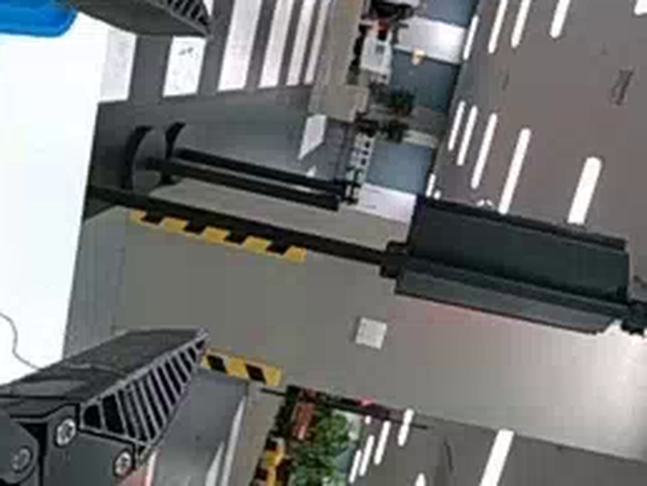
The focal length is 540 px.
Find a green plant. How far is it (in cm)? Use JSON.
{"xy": [329, 442], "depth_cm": 872.5}
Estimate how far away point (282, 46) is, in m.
4.22
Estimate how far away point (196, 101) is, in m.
2.73
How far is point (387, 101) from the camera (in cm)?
1063.7
